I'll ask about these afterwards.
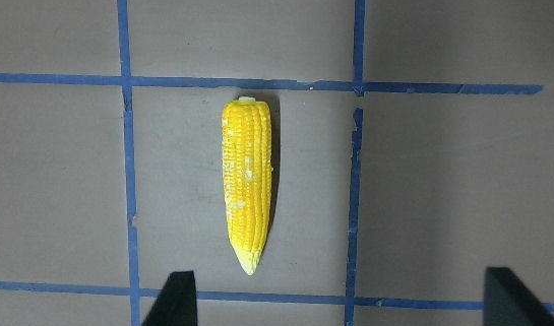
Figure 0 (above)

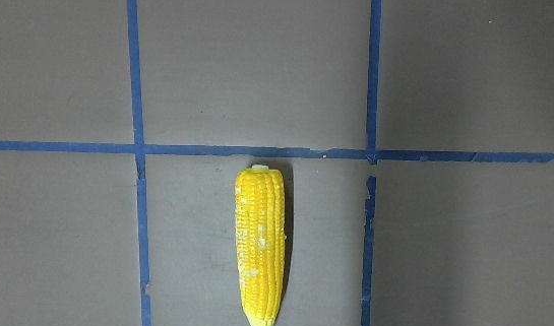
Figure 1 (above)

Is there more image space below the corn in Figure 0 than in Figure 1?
yes
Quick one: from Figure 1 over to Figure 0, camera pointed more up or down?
down
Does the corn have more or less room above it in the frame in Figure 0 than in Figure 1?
less
